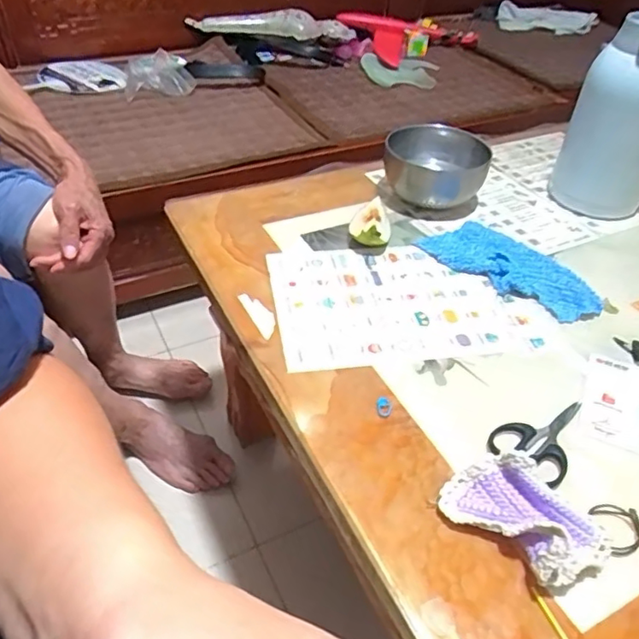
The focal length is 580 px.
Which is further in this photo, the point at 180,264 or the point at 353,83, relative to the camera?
the point at 353,83

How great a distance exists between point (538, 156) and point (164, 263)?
771 millimetres

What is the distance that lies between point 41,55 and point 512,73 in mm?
1315

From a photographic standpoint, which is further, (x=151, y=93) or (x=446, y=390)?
(x=151, y=93)

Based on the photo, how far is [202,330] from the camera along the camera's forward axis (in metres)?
1.28

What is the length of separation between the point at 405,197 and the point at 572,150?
0.34 m

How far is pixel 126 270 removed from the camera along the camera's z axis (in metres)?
1.28

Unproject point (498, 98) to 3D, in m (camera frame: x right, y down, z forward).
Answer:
(0.511, -0.630, 1.664)

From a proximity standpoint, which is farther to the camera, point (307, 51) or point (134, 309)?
point (307, 51)

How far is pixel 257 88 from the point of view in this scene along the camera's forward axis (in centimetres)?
153.6

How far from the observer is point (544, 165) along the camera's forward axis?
993mm

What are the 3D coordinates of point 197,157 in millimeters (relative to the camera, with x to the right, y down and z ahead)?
(-263, -350, 1262)

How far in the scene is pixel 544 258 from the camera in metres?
0.75

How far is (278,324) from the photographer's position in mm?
657

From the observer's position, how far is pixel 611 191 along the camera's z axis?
3.317 feet

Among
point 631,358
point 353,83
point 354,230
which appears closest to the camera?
point 631,358

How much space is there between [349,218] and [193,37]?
4.071 feet

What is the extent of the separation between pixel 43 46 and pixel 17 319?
1574mm

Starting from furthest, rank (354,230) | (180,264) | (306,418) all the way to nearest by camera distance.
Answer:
(180,264), (354,230), (306,418)

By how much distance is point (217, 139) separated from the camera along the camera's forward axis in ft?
4.37

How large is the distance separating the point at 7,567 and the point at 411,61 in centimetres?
175.1

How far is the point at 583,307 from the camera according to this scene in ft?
2.28

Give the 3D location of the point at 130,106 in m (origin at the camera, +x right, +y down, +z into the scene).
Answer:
(-0.457, -0.515, 1.409)
